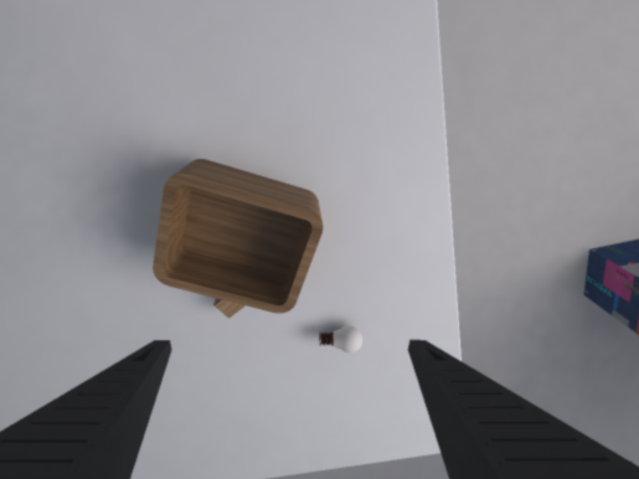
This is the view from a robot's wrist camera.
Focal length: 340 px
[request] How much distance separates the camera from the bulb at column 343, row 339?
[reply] 33 centimetres
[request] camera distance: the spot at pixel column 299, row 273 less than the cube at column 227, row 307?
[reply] Yes
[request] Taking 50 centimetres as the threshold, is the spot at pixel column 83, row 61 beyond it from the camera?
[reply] No
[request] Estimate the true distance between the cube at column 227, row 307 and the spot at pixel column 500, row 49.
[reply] 107 centimetres
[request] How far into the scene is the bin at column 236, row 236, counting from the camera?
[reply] 30 centimetres
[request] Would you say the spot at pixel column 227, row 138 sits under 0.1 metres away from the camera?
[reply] No
